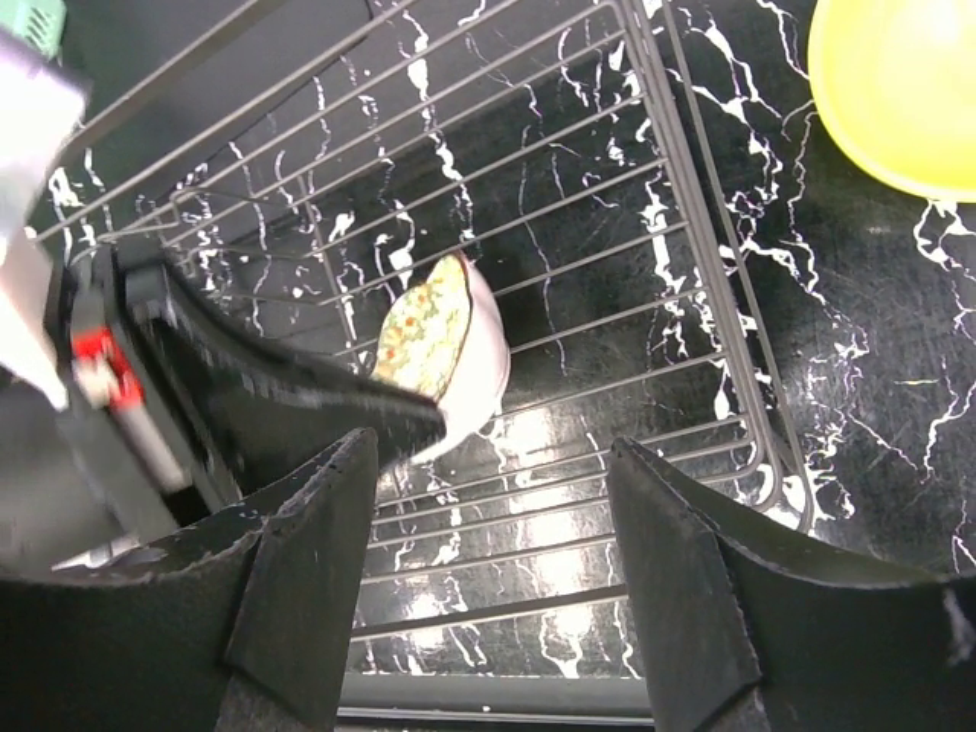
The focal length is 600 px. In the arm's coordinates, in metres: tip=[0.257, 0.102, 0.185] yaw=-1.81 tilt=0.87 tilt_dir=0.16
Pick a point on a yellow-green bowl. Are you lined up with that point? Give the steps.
Yellow-green bowl: at (892, 61)
Where the gripper would land if lowered straight down: (630, 383)
Offset right in the picture ~ 0.103 m
Offset up in the picture ~ 0.129 m
Picture right, in the arm's axes = (cos(yaw), sin(yaw)) = (cos(-1.81), sin(-1.81)) = (-0.237, -0.972)
Picture up, in the arm's axes = (-sin(yaw), cos(yaw)) = (0.972, -0.237)
Move = offset right * picture right + offset up * picture up = 0.103 * (-0.237, -0.972) + 0.129 * (0.972, -0.237) = (0.101, -0.131) m
Goal = tip + move = (0.257, 0.102) + (0.101, -0.131) = (0.358, -0.029) m
Length of the move = sqrt(0.101**2 + (-0.131)**2) = 0.165 m
Lined up (within 0.02 m)? 0.165 >= 0.02, so no
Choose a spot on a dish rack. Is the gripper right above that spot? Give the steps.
Dish rack: at (510, 136)
Where the gripper would land if lowered straight down: (630, 383)
Offset right in the picture ~ -0.063 m
Offset up in the picture ~ 0.129 m
Picture right, in the arm's axes = (cos(yaw), sin(yaw)) = (cos(-1.81), sin(-1.81)) = (-0.237, -0.972)
Picture up, in the arm's axes = (-sin(yaw), cos(yaw)) = (0.972, -0.237)
Move = offset right * picture right + offset up * picture up = -0.063 * (-0.237, -0.972) + 0.129 * (0.972, -0.237) = (0.140, 0.031) m
Goal = tip + move = (0.257, 0.102) + (0.140, 0.031) = (0.397, 0.133) m
Length of the move = sqrt(0.140**2 + 0.031**2) = 0.143 m
Lined up (within 0.02 m)? 0.143 >= 0.02, so no
